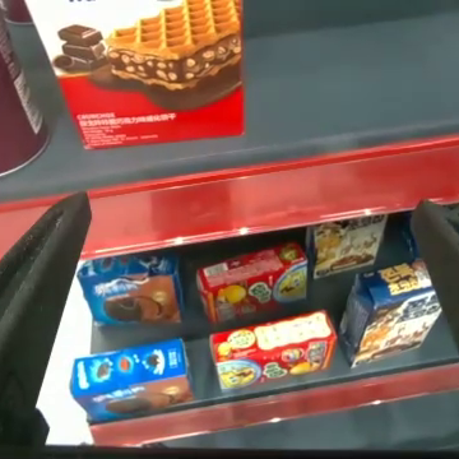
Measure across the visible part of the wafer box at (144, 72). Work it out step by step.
Actual span ≈ 9.2 cm
Edge pixels: (57, 74), (241, 71)
Span in pixels = √((241 − 57)² + (74 − 71)²) = 184 px
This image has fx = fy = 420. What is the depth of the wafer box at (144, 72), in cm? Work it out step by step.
Depth = focal length × actual span / span in pixels = 420 × 9.2 / 184 = 21.0 cm
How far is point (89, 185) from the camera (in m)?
0.230
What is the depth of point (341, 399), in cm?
53.9
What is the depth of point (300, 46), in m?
0.306
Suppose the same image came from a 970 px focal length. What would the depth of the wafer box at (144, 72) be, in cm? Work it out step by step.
Depth = focal length × actual span / span in pixels = 970 × 9.2 / 184 = 48.5 cm
